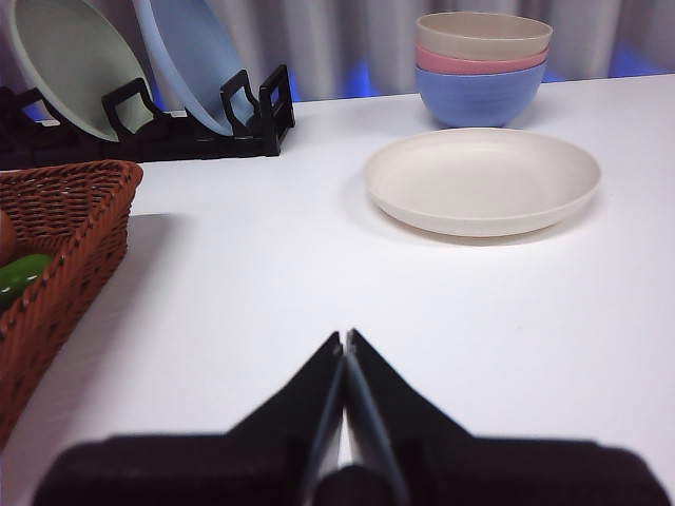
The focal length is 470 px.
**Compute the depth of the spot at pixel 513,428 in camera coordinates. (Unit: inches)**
8.9 in.

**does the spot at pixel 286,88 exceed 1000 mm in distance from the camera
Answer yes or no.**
No.

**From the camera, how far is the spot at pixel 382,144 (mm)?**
557 mm.

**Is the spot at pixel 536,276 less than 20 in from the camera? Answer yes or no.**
Yes.

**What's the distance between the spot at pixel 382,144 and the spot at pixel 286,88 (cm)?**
15.6 cm.

